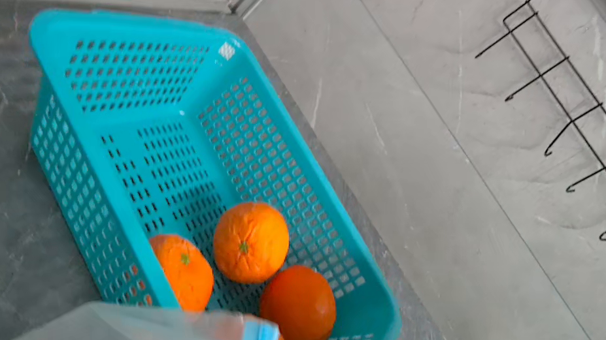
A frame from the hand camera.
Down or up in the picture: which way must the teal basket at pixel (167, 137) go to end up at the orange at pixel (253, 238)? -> Down
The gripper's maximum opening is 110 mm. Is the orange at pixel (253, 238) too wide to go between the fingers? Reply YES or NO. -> NO
